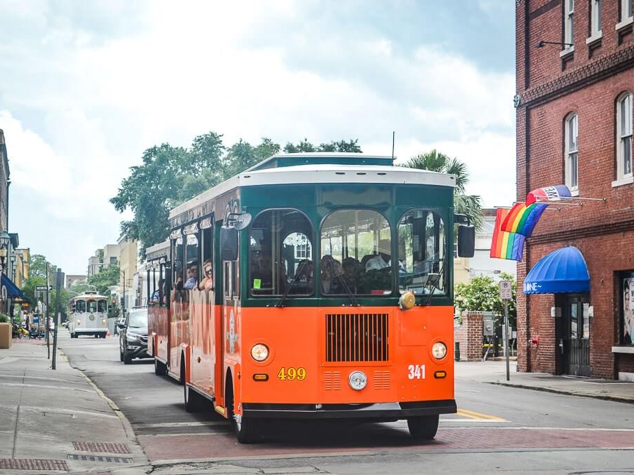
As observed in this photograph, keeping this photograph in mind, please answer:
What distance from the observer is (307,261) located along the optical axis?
12422 mm

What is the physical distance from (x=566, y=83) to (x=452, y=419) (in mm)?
15352

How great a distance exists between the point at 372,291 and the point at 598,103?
54.7ft

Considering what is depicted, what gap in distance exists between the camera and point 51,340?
67.0m

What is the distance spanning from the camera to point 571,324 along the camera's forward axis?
28.9 metres

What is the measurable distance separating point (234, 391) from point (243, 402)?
600 mm

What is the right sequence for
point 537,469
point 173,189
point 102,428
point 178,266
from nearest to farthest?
point 537,469 → point 102,428 → point 178,266 → point 173,189

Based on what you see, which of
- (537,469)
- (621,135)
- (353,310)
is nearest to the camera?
(537,469)

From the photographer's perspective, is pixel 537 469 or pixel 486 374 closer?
pixel 537 469

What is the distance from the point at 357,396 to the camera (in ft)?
39.9

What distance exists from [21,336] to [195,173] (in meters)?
16.5

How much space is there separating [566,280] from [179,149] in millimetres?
44887

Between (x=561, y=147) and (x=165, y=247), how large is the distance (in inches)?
471

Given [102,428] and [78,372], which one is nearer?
[102,428]

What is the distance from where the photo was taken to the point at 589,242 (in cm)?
2745

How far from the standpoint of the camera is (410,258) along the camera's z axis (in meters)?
12.6

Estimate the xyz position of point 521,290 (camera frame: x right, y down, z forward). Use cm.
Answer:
(609, 157, 3108)

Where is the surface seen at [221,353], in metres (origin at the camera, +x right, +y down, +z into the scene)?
(-1.28, 1.56, 14.07)

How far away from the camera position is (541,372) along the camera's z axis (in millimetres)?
29934

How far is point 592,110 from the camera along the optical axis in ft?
89.8

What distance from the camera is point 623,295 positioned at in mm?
26180

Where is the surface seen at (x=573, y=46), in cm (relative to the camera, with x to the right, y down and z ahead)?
(701, -521, 2851)

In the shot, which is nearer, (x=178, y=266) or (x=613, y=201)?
(x=178, y=266)
